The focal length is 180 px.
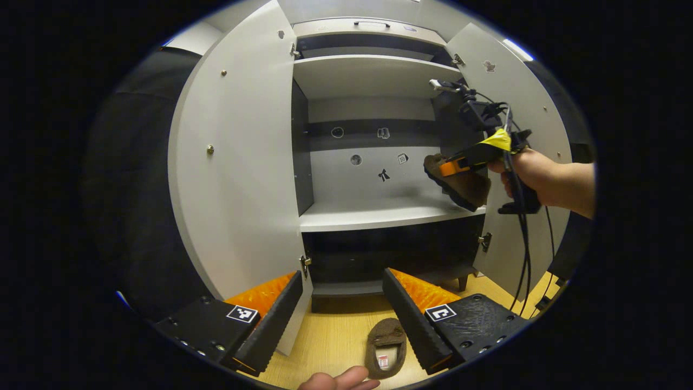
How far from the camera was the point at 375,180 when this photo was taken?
1.841 feet

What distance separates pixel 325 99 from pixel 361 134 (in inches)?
7.69

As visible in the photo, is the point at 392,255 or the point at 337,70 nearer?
the point at 337,70

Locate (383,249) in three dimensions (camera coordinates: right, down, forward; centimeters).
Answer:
(12.4, 19.9, 53.8)

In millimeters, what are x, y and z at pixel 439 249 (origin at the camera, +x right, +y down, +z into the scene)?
(303, 192, 473)

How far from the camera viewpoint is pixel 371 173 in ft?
1.830

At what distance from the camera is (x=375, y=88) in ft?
1.461

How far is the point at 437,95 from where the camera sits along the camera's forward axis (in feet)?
1.494

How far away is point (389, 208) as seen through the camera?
1.380 feet

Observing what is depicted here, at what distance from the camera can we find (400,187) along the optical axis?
563 mm

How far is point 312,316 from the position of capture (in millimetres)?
361

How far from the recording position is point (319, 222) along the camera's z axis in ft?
1.113

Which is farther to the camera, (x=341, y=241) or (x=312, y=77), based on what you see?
(x=341, y=241)

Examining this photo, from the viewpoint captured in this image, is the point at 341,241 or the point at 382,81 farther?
the point at 341,241

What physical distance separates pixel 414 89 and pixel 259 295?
65.7 cm

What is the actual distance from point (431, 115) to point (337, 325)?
0.814 meters

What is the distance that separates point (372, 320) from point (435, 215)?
0.338 metres

